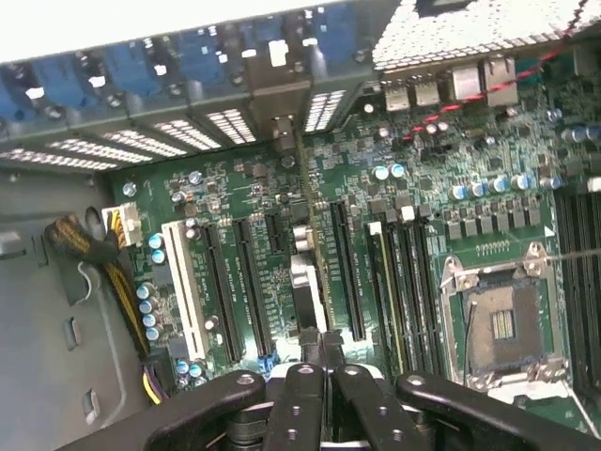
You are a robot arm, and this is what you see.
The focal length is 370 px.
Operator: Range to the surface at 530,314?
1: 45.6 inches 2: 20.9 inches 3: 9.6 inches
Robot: 3
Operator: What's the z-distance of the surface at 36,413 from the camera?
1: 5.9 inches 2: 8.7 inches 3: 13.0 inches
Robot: 1
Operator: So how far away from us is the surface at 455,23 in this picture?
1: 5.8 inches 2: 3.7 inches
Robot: 1
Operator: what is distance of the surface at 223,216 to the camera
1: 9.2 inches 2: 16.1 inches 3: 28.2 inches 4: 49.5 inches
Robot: 1
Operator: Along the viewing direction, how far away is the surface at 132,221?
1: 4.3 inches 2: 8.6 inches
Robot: 2
